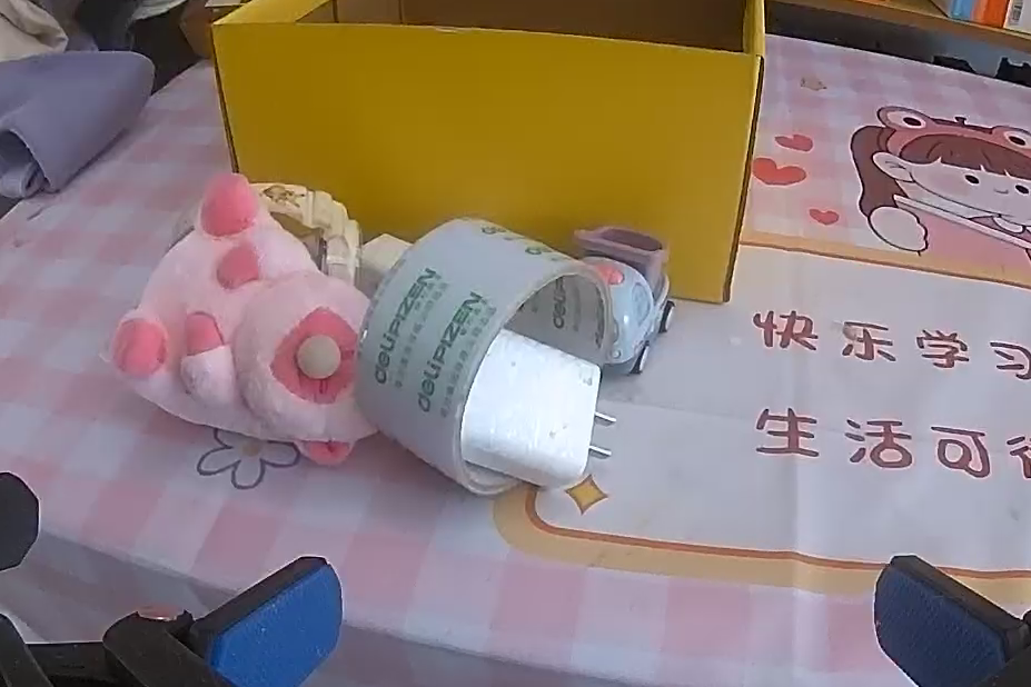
Which direction, right or left as seen by the camera, moves the tape roll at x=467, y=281 horizontally farther from the pink plush toy?
right

If the pink plush toy is dragged toward the tape roll, which side of the pink plush toy leads, right or left?
right

